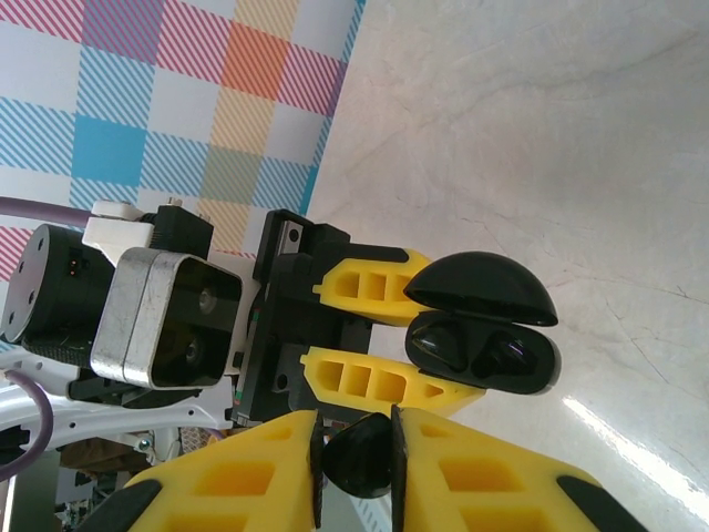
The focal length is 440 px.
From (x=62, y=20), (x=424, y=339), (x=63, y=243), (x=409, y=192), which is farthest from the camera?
(x=62, y=20)

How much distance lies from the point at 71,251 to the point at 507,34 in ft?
1.240

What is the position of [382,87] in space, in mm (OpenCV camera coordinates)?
(43, -229, 552)

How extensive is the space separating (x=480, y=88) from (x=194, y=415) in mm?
440

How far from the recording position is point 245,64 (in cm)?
63.8

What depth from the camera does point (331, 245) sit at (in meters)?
0.175

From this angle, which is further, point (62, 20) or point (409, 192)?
point (62, 20)

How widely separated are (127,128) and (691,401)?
680 millimetres

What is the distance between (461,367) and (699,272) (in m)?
0.195

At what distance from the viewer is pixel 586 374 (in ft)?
0.958

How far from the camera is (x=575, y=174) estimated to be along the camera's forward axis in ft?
1.025

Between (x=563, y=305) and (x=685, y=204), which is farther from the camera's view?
(x=563, y=305)

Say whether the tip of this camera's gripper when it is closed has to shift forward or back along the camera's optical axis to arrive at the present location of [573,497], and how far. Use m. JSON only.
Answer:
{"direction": "back", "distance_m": 0.036}

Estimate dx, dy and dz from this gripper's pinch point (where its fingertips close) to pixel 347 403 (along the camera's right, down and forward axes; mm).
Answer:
(-2, 14, 64)

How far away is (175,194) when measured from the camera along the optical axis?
0.677 metres

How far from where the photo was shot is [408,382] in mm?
151

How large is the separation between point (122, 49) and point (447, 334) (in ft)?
2.044

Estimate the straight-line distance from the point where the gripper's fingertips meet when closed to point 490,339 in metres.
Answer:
0.060

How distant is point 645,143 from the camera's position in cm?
27.3

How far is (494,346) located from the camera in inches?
5.24

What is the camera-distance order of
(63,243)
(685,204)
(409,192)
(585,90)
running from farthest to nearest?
1. (409,192)
2. (585,90)
3. (685,204)
4. (63,243)

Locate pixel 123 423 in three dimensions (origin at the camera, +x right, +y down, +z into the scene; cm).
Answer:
(-22.9, 15.9, 43.8)

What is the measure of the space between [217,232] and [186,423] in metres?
0.355

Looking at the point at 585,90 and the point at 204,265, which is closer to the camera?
the point at 204,265

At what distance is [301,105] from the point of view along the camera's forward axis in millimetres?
699

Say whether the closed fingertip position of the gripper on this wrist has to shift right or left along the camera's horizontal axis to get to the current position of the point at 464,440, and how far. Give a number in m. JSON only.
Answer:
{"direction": "right", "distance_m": 0.018}

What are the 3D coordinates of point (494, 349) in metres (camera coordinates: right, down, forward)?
(0.044, 0.025, 0.133)
